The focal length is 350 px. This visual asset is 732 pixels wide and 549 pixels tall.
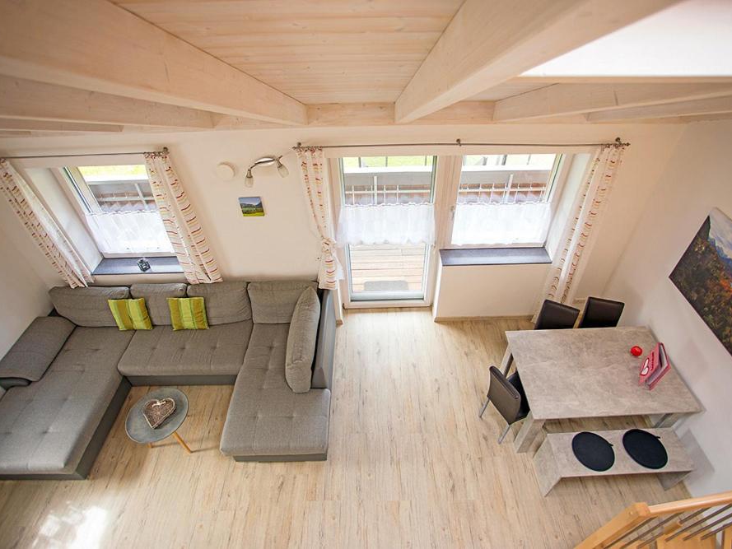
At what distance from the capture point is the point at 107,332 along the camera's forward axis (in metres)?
3.59

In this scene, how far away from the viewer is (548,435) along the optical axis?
2581 mm

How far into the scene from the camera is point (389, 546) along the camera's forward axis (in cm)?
248

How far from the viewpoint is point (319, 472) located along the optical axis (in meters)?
2.88

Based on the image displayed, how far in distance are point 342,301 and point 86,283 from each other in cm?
268

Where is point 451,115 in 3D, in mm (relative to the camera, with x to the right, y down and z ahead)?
(650, -1198, 2586)

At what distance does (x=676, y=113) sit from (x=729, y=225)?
1.16 meters

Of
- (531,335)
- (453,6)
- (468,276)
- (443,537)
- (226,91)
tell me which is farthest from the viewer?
(468,276)

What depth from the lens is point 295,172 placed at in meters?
3.05

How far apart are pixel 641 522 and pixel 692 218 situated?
2.18m

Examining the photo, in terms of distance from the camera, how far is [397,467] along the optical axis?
288 centimetres

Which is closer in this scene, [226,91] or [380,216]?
[226,91]

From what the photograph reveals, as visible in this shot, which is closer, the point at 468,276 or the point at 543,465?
the point at 543,465

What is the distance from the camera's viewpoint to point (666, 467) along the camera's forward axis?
7.82ft

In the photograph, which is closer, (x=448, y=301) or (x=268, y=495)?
(x=268, y=495)

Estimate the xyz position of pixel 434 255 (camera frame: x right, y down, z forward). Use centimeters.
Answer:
(75, -21, 376)

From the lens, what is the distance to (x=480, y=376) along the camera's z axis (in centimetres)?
347

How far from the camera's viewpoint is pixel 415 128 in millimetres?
2765

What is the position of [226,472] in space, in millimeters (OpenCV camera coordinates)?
(-1161, 1649, 2926)

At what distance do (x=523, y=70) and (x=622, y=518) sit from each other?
242 centimetres

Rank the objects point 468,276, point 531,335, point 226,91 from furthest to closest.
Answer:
point 468,276
point 531,335
point 226,91

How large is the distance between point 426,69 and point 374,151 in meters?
1.71

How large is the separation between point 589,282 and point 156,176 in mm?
4373
